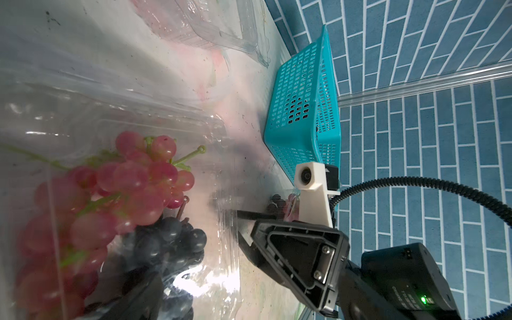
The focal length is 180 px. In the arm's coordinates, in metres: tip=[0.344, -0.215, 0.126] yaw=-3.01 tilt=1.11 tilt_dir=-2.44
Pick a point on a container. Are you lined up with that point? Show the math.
Container: at (66, 114)
Going straight down, the gripper lands at: (135, 236)
Offset right in the image ~ -0.045 m
Offset up in the image ~ 0.087 m
Image right, in the arm's axes = (cos(yaw), sin(yaw)) = (cos(-3.01), sin(-3.01)) = (-0.991, -0.131)
Image up, in the arm's axes = (-sin(yaw), cos(yaw)) = (0.131, -0.991)
Move = offset right * image right + offset up * image up = -0.045 * (-0.991, -0.131) + 0.087 * (0.131, -0.991) = (0.056, -0.080) m
Target = tip + move = (0.344, -0.215) + (0.056, -0.080) = (0.400, -0.295) m
Length of the move = sqrt(0.056**2 + (-0.080)**2) = 0.098 m
Lined up (within 0.02 m)? 0.098 >= 0.02, so no
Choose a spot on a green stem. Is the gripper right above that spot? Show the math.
Green stem: at (48, 161)
Going straight down, the gripper lands at: (135, 236)
Offset right in the image ~ -0.052 m
Offset up in the image ~ 0.056 m
Image right, in the arm's axes = (cos(yaw), sin(yaw)) = (cos(-3.01), sin(-3.01)) = (-0.991, -0.131)
Image up, in the arm's axes = (-sin(yaw), cos(yaw)) = (0.131, -0.991)
Move = offset right * image right + offset up * image up = -0.052 * (-0.991, -0.131) + 0.056 * (0.131, -0.991) = (0.059, -0.049) m
Target = tip + move = (0.344, -0.215) + (0.059, -0.049) = (0.403, -0.264) m
Length of the move = sqrt(0.059**2 + (-0.049)**2) = 0.077 m
Lined up (within 0.02 m)? 0.077 >= 0.02, so no
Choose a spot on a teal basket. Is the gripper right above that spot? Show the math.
Teal basket: at (303, 132)
Going straight down, the gripper lands at: (135, 236)
Offset right in the image ~ 0.197 m
Offset up in the image ~ 0.112 m
Image right, in the arm's axes = (cos(yaw), sin(yaw)) = (cos(-3.01), sin(-3.01)) = (-0.991, -0.131)
Image up, in the arm's axes = (-sin(yaw), cos(yaw)) = (0.131, -0.991)
Move = offset right * image right + offset up * image up = 0.197 * (-0.991, -0.131) + 0.112 * (0.131, -0.991) = (-0.181, -0.137) m
Target = tip + move = (0.344, -0.215) + (-0.181, -0.137) = (0.163, -0.352) m
Length of the move = sqrt((-0.181)**2 + (-0.137)**2) = 0.227 m
Lined up (within 0.02 m)? 0.227 >= 0.02, so no
